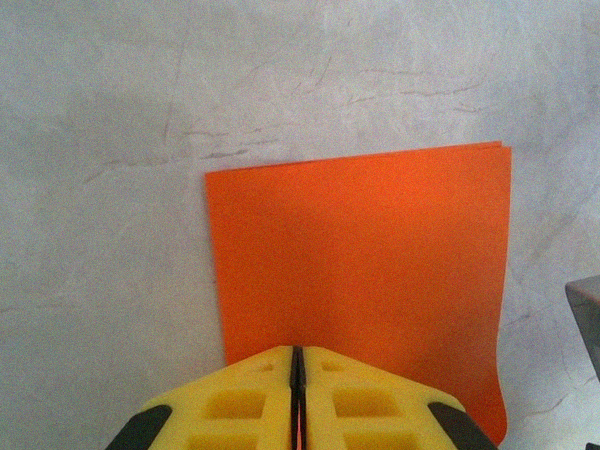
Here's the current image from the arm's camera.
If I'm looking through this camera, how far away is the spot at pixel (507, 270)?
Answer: Around 5.0 inches.
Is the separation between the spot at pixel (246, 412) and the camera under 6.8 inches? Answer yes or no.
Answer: Yes.
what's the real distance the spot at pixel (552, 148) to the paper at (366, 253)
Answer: Around 3.3 inches.
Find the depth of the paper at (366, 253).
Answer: Around 3.8 inches.
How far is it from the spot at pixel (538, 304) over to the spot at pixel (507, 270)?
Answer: Around 1.0 inches.
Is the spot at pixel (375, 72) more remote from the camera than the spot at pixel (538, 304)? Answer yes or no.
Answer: No.
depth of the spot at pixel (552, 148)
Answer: Around 4.9 inches.
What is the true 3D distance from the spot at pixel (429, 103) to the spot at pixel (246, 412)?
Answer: Around 3.5 inches.
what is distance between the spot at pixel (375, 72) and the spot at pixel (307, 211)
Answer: Around 1.5 inches.
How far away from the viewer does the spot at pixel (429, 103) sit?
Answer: Around 3.9 inches.
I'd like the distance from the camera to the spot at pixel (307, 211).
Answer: Around 3.5 inches.
